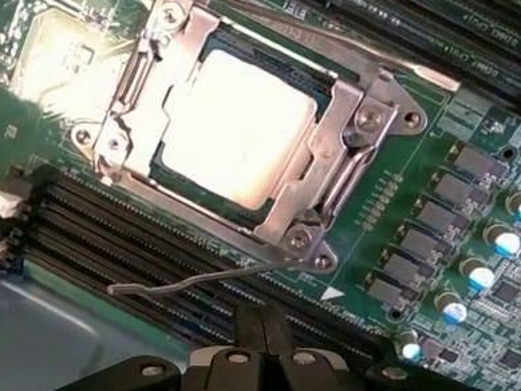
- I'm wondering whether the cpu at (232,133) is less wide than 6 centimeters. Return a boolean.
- true
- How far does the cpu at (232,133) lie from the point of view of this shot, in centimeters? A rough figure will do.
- 17 centimeters
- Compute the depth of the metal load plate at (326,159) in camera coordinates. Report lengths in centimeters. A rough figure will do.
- 17 centimeters
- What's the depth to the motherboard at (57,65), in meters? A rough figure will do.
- 0.18 meters
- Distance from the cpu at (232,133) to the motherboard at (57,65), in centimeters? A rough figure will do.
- 6 centimeters
